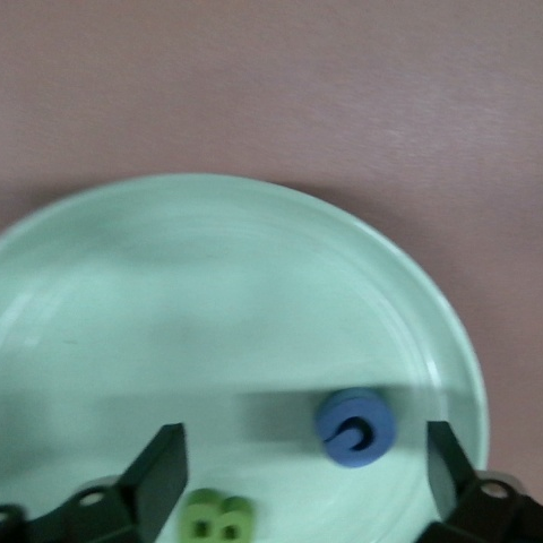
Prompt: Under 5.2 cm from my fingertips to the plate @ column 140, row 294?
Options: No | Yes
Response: No

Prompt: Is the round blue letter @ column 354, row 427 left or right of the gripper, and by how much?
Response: 1.8 cm to the right.

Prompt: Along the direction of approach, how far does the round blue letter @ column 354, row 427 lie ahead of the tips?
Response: 0.6 cm.

